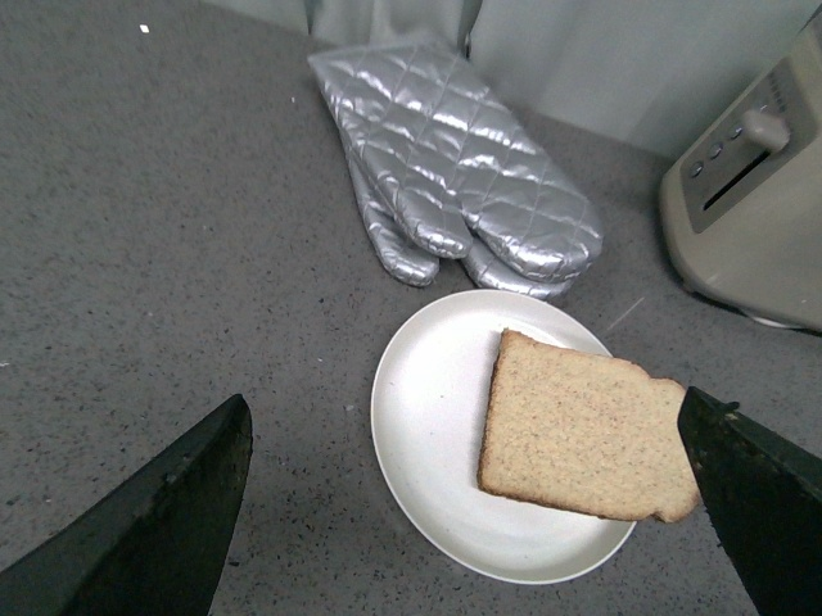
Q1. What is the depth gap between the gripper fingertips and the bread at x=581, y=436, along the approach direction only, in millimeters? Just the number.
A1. 163

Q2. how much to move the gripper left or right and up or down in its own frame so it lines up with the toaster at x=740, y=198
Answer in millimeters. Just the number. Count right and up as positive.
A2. (234, -46)

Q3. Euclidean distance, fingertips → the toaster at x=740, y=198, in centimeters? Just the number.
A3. 37.5

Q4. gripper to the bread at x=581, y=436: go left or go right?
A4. right

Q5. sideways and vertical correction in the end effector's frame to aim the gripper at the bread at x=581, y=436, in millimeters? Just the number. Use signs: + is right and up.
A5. (98, -162)

